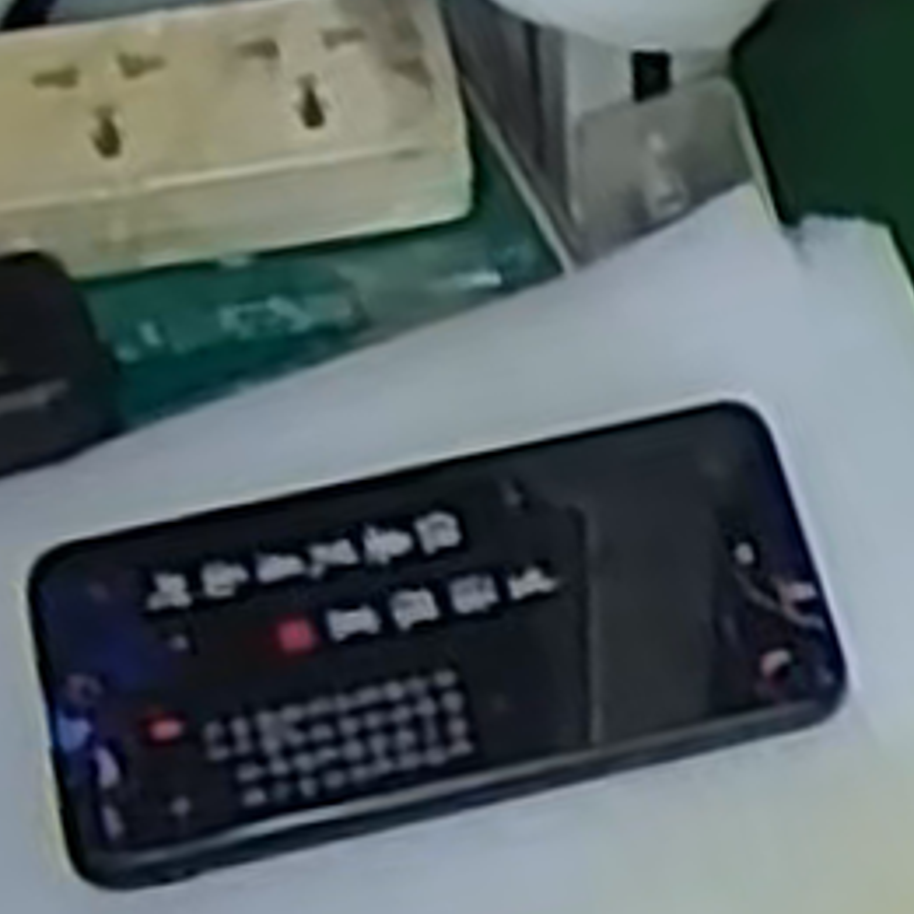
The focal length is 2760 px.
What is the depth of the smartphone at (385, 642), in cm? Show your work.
Opposite edges: (46, 728), (809, 551)
True size parallel to the image plane ≈ 15.8 cm
Apparent size = √((809 - 46)² + (728 - 551)²) = 783 px
Distance = focal length × true size / apparent size = 2760 × 15.8 / 783 = 55.7 cm
